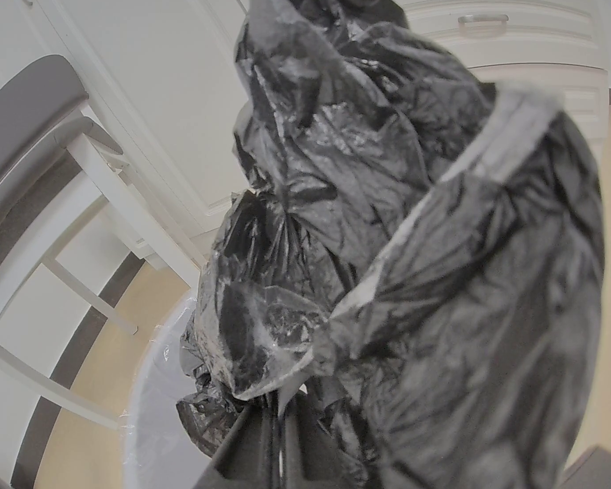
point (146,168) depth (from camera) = 53.0 centimeters.
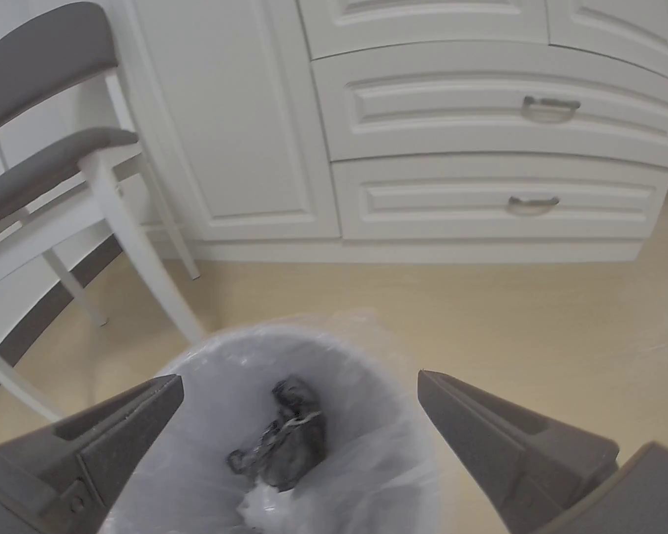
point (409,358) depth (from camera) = 42.5 centimeters.
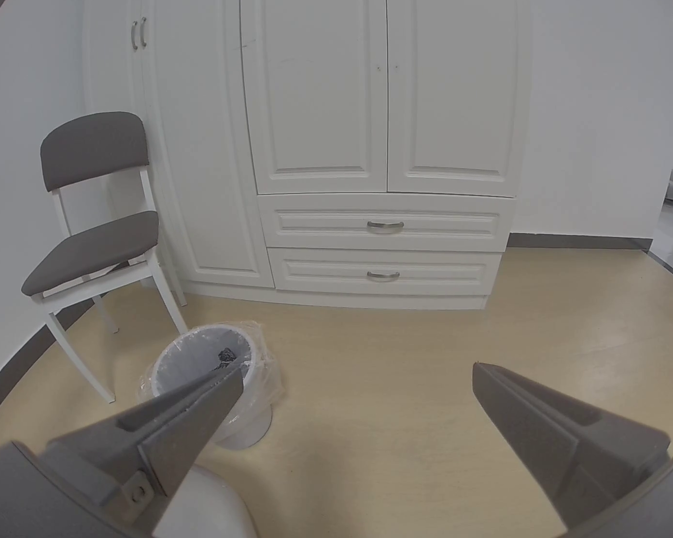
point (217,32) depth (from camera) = 48.8 centimeters.
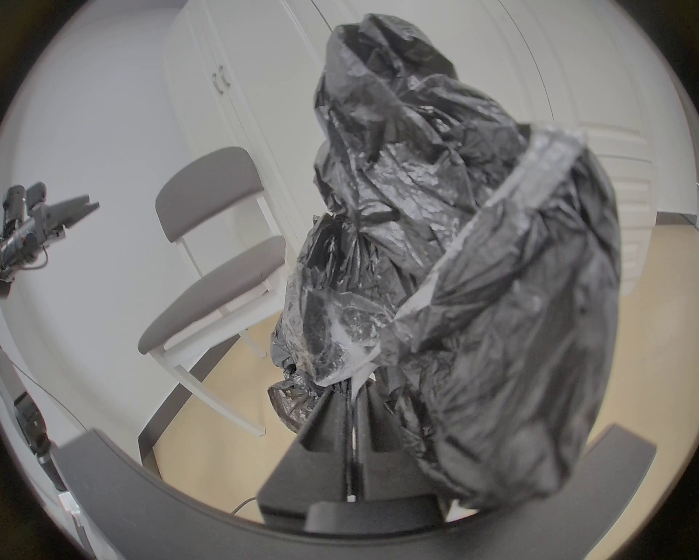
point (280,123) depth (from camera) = 42.9 centimeters.
